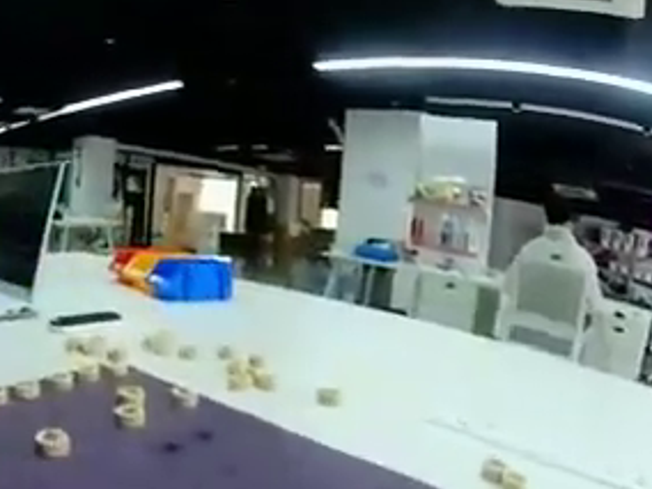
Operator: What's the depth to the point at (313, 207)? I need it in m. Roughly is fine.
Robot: It's roughly 5.6m from the lens.
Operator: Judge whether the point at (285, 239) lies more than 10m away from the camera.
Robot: No
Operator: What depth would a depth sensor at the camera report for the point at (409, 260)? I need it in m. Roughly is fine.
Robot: Maybe 3.8m.
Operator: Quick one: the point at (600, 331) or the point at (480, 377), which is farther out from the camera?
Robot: The more distant is the point at (600, 331).
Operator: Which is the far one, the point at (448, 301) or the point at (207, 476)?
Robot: The point at (448, 301), it's more distant.
